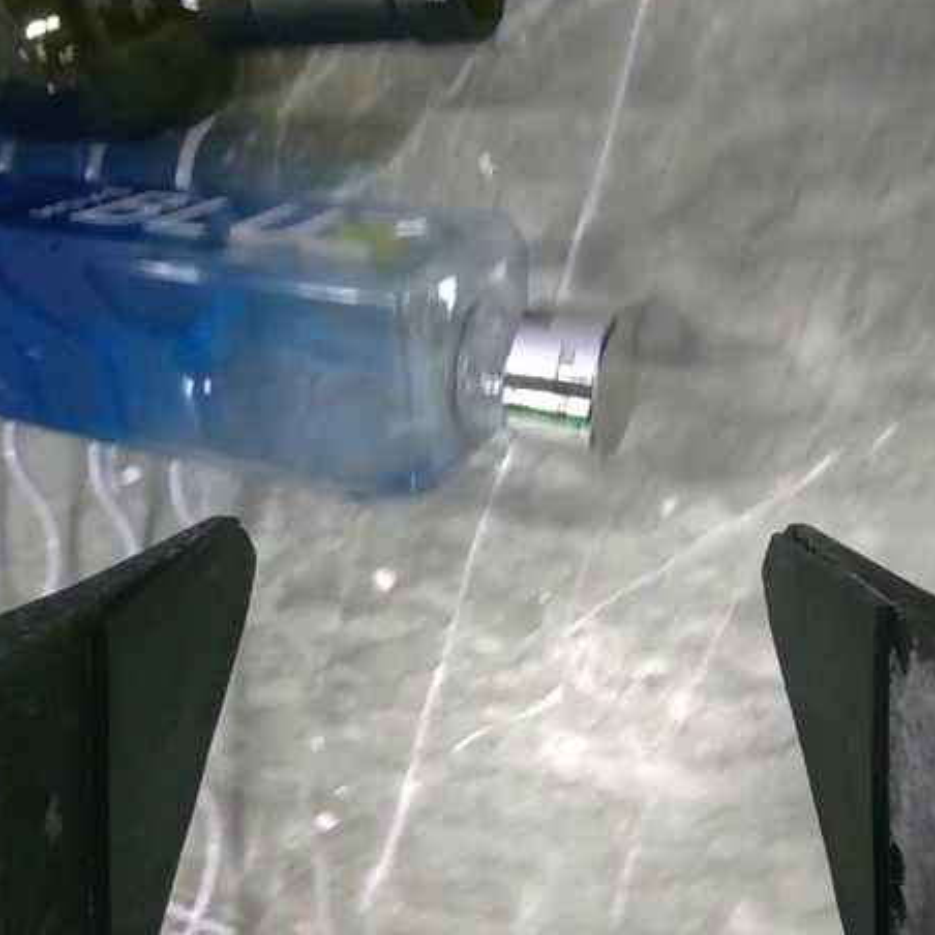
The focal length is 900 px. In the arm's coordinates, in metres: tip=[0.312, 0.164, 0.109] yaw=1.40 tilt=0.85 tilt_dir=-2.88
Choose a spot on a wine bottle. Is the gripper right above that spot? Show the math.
Wine bottle: at (52, 40)
Spot straight below the gripper: (688, 464)
Gap right in the picture ≈ -0.146 m
Gap up in the picture ≈ 0.109 m
Picture right, in the arm's axes = (cos(yaw), sin(yaw)) = (cos(1.40), sin(1.40)) = (0.170, 0.985)
Picture up, in the arm's axes = (-sin(yaw), cos(yaw)) = (-0.985, 0.170)
Move = gap right × picture right + gap up × picture up = -0.146 × (0.170, 0.985) + 0.109 × (-0.985, 0.170) = (-0.132, -0.125) m
Target = tip + move = (0.312, 0.164) + (-0.132, -0.125) = (0.180, 0.039) m
Length of the move = √((-0.132)² + (-0.125)²) = 0.182 m
Lined up (within 0.02 m)? 0.182 ≥ 0.02, so no
